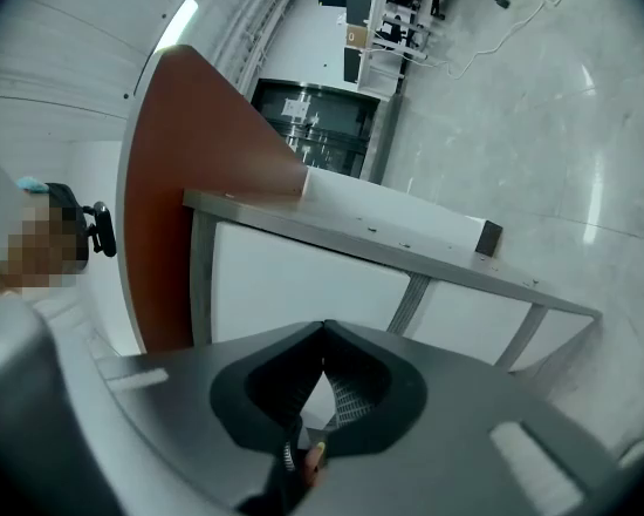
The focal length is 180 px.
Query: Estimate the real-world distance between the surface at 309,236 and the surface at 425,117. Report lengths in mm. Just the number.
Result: 1972
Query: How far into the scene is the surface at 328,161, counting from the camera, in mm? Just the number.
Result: 2992
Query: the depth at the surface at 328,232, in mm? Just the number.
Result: 99
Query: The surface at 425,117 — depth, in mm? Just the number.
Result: 1219
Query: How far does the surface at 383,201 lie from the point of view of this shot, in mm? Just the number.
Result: 486
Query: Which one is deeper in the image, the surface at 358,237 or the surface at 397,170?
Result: surface at 397,170
